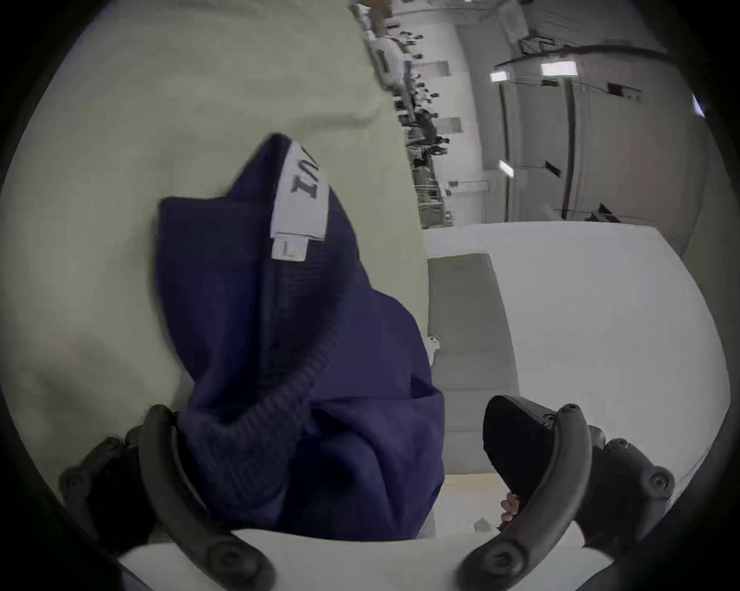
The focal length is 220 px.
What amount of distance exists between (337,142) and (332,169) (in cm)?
4.7

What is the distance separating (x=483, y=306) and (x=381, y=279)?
0.787 meters

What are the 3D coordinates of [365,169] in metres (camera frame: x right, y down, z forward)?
(-0.007, -0.198, 0.312)

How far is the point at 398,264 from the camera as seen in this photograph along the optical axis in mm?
494

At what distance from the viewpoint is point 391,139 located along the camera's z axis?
22.19 inches

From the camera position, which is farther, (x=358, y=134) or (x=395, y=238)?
(x=395, y=238)

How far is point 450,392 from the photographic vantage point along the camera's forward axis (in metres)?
0.751

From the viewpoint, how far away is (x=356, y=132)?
0.928 ft

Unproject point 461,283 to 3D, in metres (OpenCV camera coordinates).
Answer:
(0.470, -0.064, 1.086)

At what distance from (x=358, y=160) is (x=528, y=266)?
4.095 ft

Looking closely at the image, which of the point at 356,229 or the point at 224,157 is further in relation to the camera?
the point at 356,229

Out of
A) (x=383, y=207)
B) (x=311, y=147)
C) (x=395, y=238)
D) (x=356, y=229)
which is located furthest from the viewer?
(x=395, y=238)

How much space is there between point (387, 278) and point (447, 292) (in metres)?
0.763

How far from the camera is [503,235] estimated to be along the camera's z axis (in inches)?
53.21

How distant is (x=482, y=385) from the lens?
72.6 cm

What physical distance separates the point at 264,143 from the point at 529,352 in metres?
1.056

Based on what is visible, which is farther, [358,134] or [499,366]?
[499,366]

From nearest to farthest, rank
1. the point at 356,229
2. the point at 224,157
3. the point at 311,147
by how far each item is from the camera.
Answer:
1. the point at 224,157
2. the point at 311,147
3. the point at 356,229

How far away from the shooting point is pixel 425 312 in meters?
1.002

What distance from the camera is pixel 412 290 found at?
2.271 ft

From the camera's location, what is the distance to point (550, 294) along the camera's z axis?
36.12 inches

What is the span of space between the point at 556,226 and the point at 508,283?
0.860m

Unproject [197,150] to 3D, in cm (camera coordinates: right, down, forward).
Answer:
(-8.7, -7.3, 7.3)
